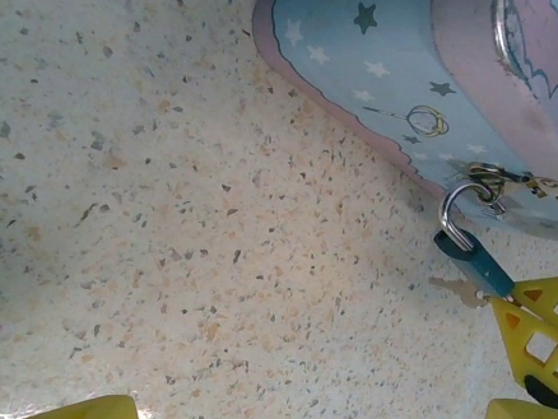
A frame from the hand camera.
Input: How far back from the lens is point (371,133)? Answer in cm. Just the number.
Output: 16.9
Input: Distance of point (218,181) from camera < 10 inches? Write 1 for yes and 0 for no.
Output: 1
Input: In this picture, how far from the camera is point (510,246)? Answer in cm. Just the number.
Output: 29.0
